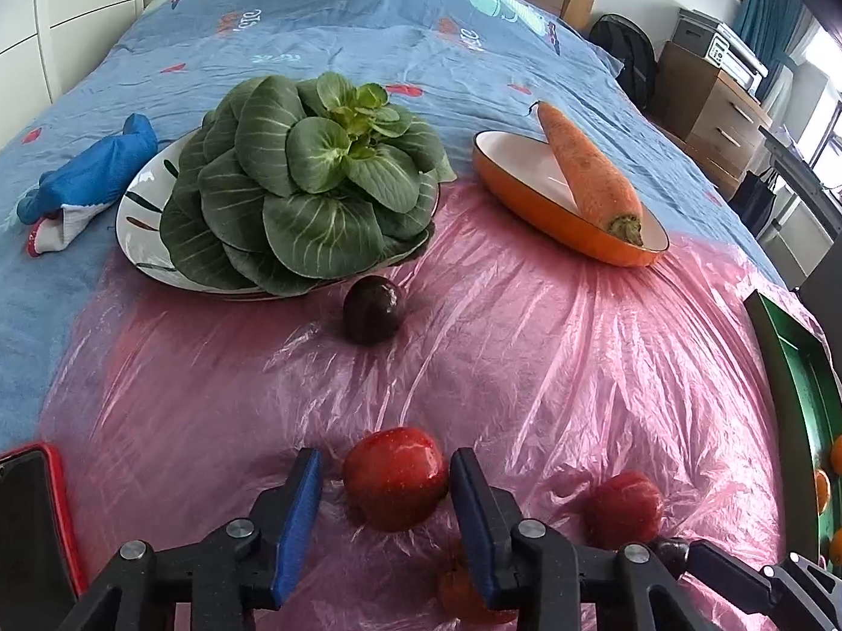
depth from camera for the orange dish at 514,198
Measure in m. 0.204 m
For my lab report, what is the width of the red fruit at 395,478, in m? 0.032 m
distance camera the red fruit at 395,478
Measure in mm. 105 mm
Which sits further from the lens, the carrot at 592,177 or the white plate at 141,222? the carrot
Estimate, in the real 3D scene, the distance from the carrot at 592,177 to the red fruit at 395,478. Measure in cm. 25.3 cm
